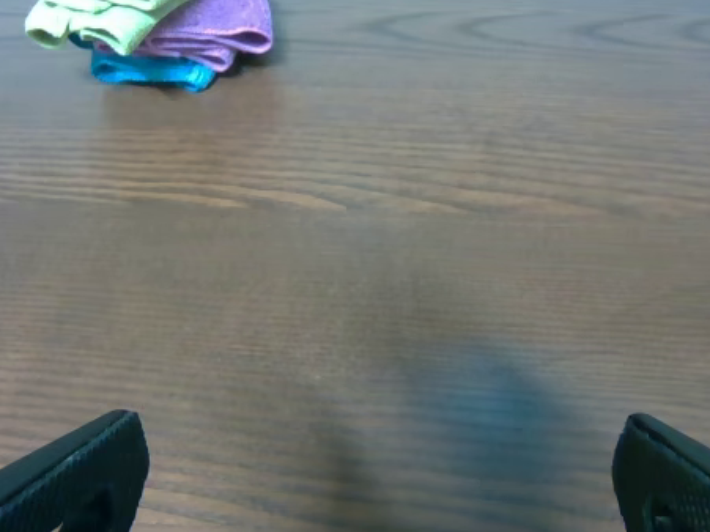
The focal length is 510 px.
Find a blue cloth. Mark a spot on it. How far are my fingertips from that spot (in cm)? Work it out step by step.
Where the fingertips would meet: at (370, 440), depth ≈ 9.5 cm
Blue cloth: at (153, 70), depth ≈ 39.8 cm
Forward = object depth − fingertip depth = 39.8 − 9.5 = 30.3 cm
Right of the fingertips ≈ -17.3 cm
Down from the fingertips ≈ -18.2 cm
Straight-line distance = √(forward² + right² + down²) = √(30.3² + (-17.3)² + (-18.2)²) = 39.4 cm
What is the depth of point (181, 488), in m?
0.21
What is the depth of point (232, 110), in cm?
39.0
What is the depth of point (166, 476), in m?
0.21
